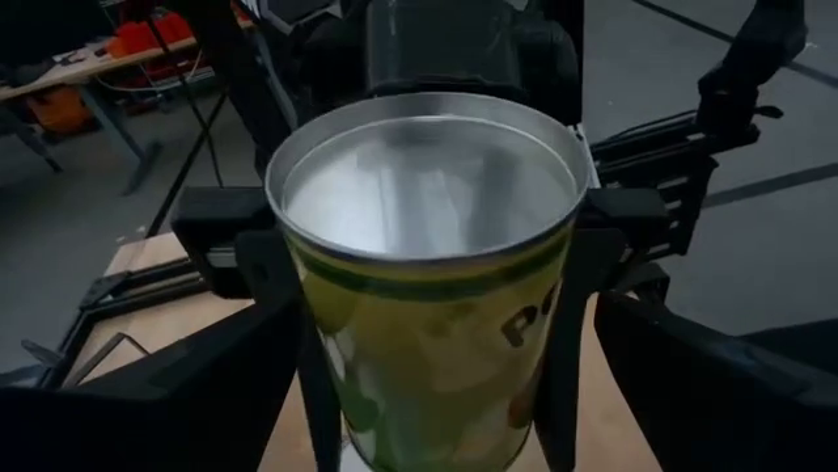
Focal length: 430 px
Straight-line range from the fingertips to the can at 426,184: 1.5 in.
